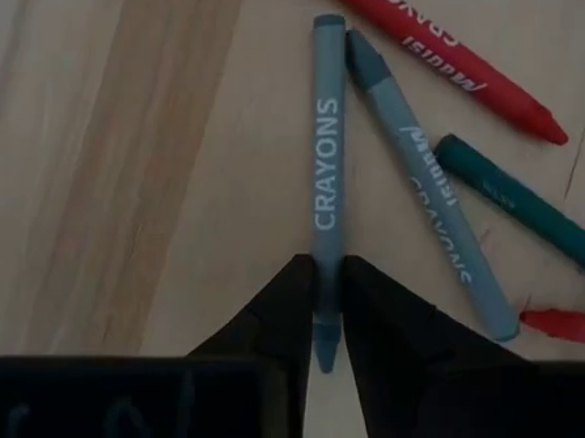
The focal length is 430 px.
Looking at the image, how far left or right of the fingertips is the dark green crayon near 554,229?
56 mm to the right
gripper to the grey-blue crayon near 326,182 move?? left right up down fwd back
3 mm to the left, 26 mm up, 1 mm forward
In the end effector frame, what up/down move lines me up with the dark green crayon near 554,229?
14 mm up
